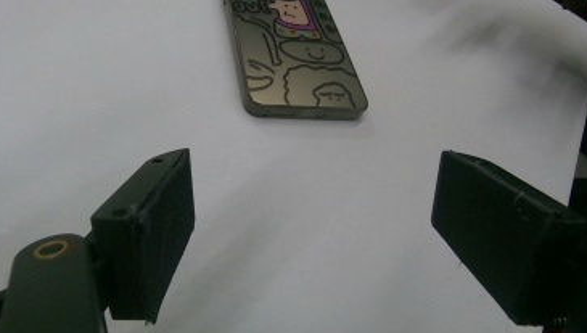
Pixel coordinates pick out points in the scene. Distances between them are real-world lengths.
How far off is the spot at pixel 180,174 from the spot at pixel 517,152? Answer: Approximately 26.2 cm.
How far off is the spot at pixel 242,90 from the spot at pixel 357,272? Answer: Approximately 11.7 cm.
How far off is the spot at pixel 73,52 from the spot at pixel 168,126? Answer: Approximately 6.9 cm.
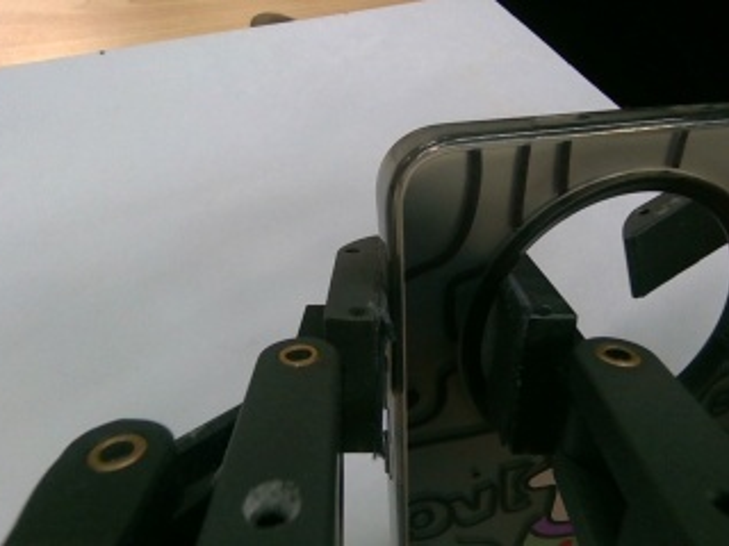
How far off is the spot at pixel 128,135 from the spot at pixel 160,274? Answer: Approximately 9.4 cm.
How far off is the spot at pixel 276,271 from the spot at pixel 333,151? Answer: Approximately 10.4 cm.
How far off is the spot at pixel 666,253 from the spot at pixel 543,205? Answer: Approximately 9.0 cm.
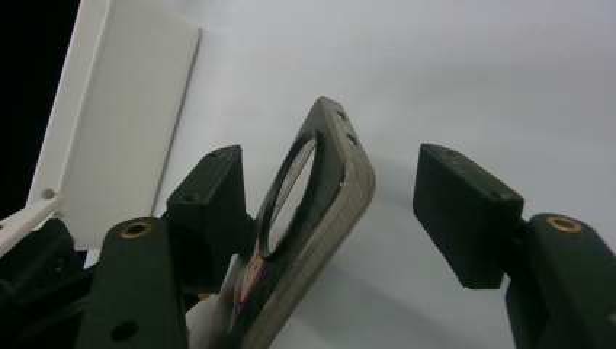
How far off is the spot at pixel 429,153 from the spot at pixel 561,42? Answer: Approximately 11.2 cm.
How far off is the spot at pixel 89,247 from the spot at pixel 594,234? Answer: Approximately 37.8 cm.
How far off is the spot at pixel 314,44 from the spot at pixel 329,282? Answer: Approximately 18.0 cm.
